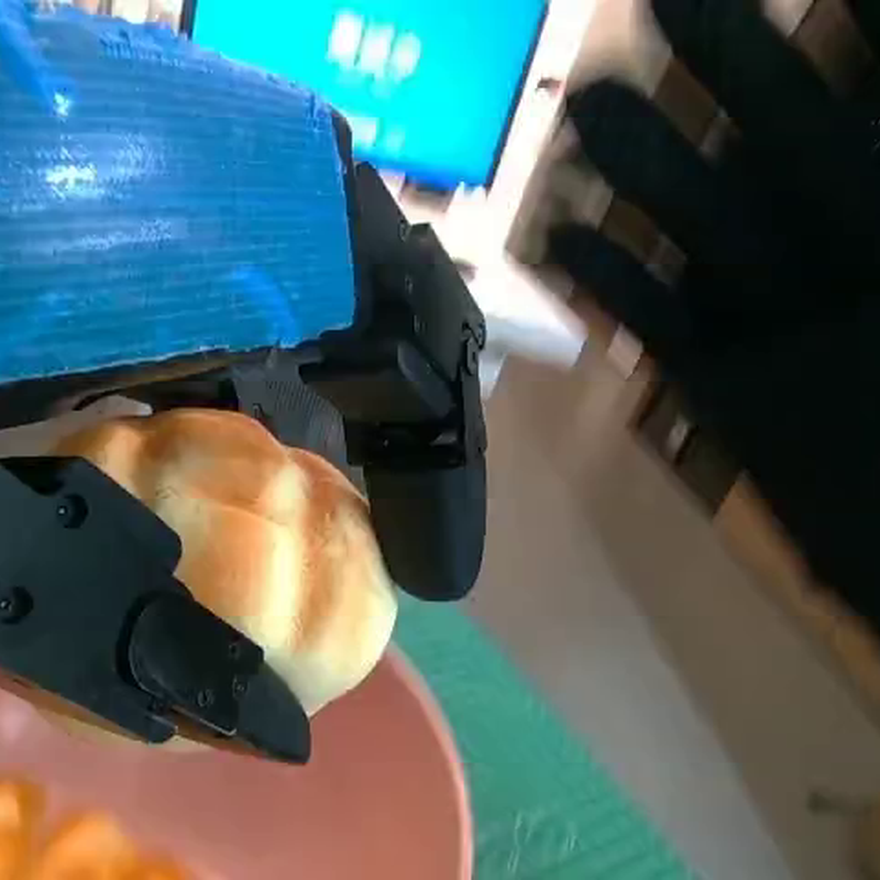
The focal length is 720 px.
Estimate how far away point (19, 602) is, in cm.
8.3
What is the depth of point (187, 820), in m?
0.24
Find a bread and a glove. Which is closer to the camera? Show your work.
Bread: at (281, 558), depth ≈ 12.3 cm
Glove: at (798, 329), depth ≈ 15.1 cm
Depths: 12.3 < 15.1
Closer to the camera: bread
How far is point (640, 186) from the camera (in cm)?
16.3
